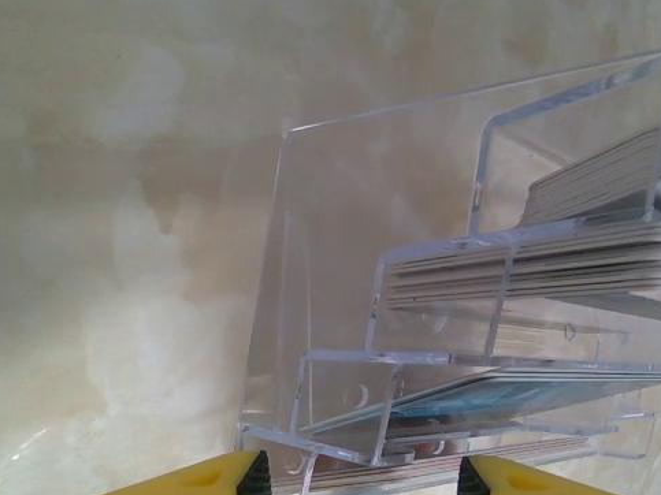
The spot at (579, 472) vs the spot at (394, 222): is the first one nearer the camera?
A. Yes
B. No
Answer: B
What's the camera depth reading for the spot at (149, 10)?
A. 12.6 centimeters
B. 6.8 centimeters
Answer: A
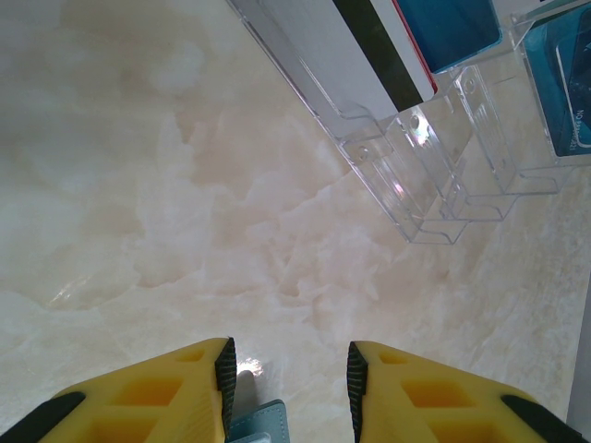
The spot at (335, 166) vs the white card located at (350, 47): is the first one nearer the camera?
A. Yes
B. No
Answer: B
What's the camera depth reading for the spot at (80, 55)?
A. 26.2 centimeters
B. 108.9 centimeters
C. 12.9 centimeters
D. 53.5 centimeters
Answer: C
